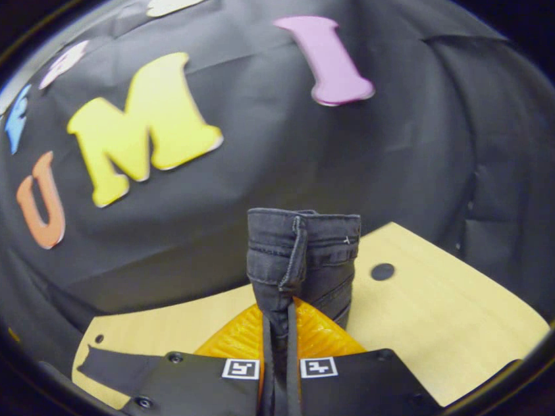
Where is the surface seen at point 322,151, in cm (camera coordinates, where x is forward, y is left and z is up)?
(43.4, -9.7, 13.9)

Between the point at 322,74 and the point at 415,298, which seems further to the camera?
the point at 322,74

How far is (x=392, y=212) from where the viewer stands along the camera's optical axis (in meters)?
0.535

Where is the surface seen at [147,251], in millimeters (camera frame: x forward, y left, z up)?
(410, 299, -110)

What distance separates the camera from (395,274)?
1.060ft

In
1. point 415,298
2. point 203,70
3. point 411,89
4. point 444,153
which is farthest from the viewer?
point 444,153

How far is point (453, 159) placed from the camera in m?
0.530

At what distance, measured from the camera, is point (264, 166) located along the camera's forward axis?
420 millimetres

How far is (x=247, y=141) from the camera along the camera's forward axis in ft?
1.312

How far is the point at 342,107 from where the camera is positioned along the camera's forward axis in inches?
16.05

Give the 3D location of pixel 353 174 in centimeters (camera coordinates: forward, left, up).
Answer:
(46.7, -17.8, 9.1)

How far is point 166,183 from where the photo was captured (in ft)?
1.271

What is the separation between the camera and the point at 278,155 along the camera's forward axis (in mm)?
418

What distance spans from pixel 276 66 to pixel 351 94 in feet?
0.597

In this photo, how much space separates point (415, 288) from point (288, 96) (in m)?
0.477

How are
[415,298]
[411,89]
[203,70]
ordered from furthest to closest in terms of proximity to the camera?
[411,89]
[203,70]
[415,298]

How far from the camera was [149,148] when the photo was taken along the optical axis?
35.9 centimetres

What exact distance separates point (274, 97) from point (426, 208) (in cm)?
59.3

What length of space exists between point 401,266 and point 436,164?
1.415ft

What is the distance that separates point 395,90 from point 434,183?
0.356 m

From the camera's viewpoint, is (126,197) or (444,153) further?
(444,153)

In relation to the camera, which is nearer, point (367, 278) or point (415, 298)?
point (415, 298)

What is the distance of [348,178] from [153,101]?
0.473 meters
